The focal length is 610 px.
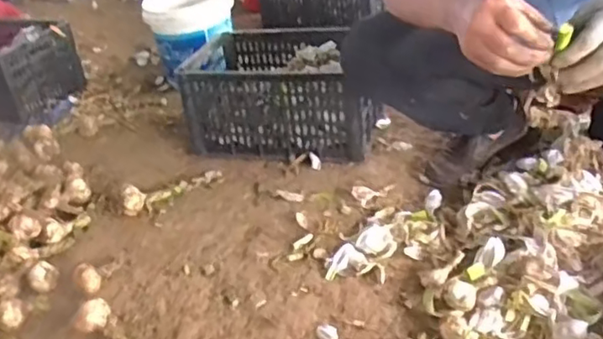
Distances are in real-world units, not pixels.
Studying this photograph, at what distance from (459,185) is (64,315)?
77.4 centimetres

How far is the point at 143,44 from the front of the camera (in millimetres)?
2412

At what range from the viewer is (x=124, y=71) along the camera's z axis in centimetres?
207.2

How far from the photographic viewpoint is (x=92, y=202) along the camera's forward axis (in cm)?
132.3

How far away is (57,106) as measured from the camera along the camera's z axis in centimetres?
182.5

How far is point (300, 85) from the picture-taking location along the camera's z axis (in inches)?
52.81

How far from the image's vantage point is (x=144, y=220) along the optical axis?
1257 mm

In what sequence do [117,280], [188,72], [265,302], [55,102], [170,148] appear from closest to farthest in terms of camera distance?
1. [265,302]
2. [117,280]
3. [188,72]
4. [170,148]
5. [55,102]

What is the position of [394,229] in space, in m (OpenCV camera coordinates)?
(0.169, 0.109, 1.102)

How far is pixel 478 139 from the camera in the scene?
1.238 metres

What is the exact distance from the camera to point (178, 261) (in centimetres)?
114.8

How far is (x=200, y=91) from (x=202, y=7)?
47.5 cm

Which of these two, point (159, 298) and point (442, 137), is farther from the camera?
point (442, 137)

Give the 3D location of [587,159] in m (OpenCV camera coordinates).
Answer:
(0.541, -0.020, 1.146)

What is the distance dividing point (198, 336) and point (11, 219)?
49.3 centimetres

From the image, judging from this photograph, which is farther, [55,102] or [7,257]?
[55,102]

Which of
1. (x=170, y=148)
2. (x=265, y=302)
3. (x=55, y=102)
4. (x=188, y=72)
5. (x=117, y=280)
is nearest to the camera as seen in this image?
(x=265, y=302)

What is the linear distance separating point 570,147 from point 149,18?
1.184m

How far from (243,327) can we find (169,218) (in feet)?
1.237

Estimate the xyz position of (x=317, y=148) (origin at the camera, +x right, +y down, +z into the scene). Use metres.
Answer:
(0.035, -0.047, 1.373)

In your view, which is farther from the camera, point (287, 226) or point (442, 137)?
point (442, 137)

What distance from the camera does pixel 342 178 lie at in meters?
1.316

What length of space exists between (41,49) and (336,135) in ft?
3.251
